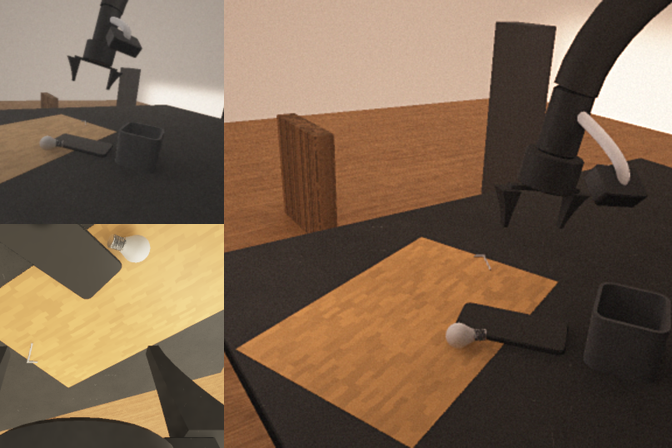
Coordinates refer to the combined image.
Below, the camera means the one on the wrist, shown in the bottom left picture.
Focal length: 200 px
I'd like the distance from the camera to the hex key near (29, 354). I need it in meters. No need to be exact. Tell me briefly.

Approximately 0.35 m.

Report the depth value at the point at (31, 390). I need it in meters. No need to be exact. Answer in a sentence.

I'd estimate 0.44 m.

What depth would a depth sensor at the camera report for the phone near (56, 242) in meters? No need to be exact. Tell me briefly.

Approximately 0.22 m.

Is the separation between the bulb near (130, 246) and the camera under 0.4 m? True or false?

True.

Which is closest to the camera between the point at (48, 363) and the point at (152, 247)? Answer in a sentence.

The closer one is the point at (152, 247).

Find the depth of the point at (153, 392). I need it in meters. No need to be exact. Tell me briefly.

Looks like 2.50 m.

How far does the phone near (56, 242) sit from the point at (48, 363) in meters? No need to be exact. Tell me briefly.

approx 0.24 m

